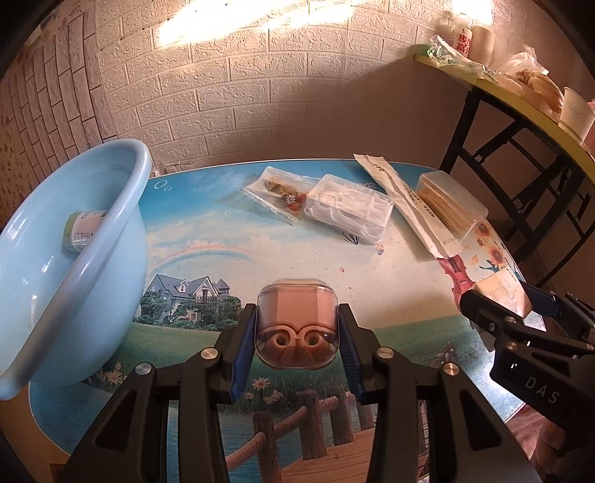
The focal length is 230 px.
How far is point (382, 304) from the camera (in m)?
0.165
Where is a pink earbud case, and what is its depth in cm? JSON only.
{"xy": [296, 327], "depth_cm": 9.9}
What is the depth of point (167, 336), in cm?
14.1
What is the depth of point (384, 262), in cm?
19.1
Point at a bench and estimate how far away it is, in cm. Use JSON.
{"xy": [231, 253], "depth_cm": 19.2}
